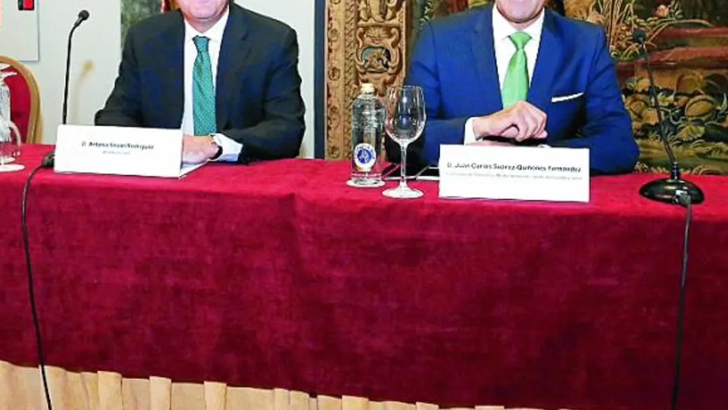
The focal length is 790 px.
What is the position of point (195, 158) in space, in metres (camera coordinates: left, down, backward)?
(0.40, -0.11, -1.90)

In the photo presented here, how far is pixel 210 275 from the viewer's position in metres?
1.65

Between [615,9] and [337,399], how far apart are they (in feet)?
7.42

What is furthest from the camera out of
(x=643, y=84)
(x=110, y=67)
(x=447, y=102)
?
(x=110, y=67)

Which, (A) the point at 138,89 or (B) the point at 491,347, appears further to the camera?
(A) the point at 138,89

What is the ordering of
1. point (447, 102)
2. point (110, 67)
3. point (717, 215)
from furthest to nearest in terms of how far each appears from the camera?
point (110, 67), point (447, 102), point (717, 215)

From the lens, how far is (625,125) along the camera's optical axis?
2166 millimetres

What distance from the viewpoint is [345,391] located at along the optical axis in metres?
1.63

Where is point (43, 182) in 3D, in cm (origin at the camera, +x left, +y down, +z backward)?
(68, -5, -173)

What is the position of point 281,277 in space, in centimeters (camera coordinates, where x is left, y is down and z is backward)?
(17, 15, -162)

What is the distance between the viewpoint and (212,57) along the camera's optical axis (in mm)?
2467

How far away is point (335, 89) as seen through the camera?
144 inches

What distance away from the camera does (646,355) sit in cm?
150

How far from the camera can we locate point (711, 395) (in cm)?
150

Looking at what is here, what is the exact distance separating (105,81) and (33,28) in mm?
462

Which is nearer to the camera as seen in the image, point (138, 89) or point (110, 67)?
point (138, 89)

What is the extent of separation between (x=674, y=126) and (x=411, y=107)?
2.00m

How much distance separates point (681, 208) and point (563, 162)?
0.79 ft

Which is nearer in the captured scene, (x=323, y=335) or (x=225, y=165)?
(x=323, y=335)

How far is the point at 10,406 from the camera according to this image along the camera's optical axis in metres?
1.86

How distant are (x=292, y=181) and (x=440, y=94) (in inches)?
27.9

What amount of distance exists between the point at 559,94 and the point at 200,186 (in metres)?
1.09

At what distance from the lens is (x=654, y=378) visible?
1.51 metres
